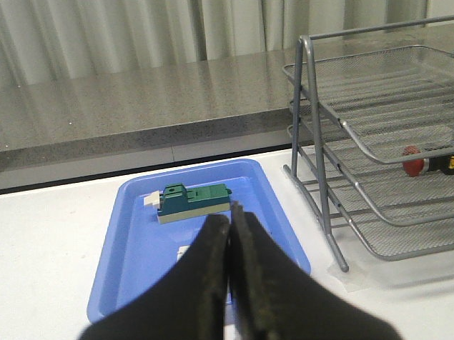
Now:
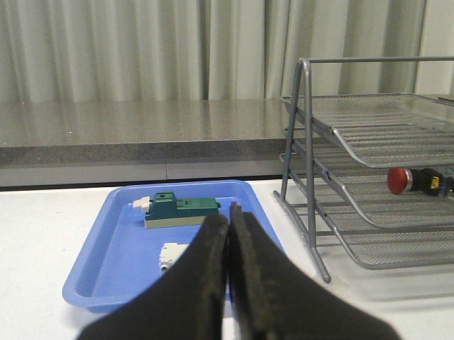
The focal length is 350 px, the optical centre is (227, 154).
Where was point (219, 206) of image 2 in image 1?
[229, 192]
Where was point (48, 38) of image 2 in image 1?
[31, 14]
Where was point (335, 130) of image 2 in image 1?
[344, 122]
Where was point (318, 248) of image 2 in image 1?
[334, 231]
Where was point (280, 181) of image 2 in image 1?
[290, 154]
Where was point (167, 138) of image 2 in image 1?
[169, 121]
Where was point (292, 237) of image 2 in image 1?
[306, 219]
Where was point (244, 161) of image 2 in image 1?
[251, 135]
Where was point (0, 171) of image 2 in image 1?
[8, 173]
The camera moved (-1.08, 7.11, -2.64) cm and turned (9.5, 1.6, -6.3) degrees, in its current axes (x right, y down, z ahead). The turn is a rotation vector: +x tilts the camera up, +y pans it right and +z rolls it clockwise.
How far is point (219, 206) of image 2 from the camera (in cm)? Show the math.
In image 1: (229, 192)
Lens distortion: small
Corrected for the turn = (229, 192) rotated by (-9.5, -1.6, 6.3) degrees = (212, 252)
Disparity in y = 252 - 206 = 46 px
Pixels from centre = 252 - 154 = 98 px
Depth = (focal length * move down - pixels from centre * move ahead) / disparity = (350 * 7.11 - 98 * (-2.64)) / 46 = (2488.5 - (-258.72)) / 46 = 2747.22 / 46 = 59.7 cm
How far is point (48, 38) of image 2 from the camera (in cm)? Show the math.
In image 1: (31, 14)
Lens distortion: small
Corrected for the turn = (31, 14) rotated by (-9.5, -1.6, 6.3) degrees = (42, 56)
Disparity in y = 56 - 38 = 18 px
Pixels from centre = 56 - 154 = -98 px
Depth = (focal length * move down - pixels from centre * move ahead) / disparity = (350 * 7.11 - (-98) * (-2.64)) / 18 = (2488.5 - 258.72) / 18 = 2229.78 / 18 = 123.9 cm
